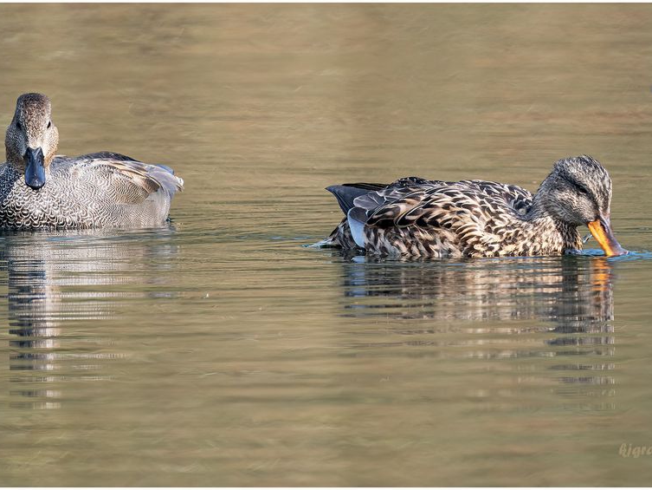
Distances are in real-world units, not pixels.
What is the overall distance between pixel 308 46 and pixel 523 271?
16987mm

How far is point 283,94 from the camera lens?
24.7m

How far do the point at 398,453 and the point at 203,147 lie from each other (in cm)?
1270

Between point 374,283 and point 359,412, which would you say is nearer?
point 359,412

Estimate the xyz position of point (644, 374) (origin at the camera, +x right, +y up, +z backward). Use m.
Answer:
(1.73, -0.70, -9.57)

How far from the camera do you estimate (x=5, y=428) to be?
8648mm

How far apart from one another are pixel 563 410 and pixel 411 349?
1.48 meters

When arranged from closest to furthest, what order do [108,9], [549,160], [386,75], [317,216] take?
[317,216] → [549,160] → [386,75] → [108,9]

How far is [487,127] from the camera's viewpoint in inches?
853

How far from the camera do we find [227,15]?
32.4 metres

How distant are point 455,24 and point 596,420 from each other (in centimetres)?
2317

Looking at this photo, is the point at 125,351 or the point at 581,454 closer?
the point at 581,454

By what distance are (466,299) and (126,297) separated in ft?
7.51

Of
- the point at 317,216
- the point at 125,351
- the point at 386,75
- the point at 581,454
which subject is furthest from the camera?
the point at 386,75

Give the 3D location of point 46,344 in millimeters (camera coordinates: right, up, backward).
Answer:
(-1656, -590, -10374)

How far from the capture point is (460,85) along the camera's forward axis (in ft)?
83.0

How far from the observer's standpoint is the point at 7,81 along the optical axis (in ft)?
84.6

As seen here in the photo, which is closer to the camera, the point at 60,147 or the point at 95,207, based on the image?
the point at 95,207

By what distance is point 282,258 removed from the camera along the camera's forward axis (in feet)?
44.5

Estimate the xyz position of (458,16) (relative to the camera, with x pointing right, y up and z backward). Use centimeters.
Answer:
(242, 418, -3214)

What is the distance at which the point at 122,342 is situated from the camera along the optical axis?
34.0ft

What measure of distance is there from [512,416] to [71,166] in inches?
343

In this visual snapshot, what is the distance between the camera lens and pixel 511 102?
23635 mm
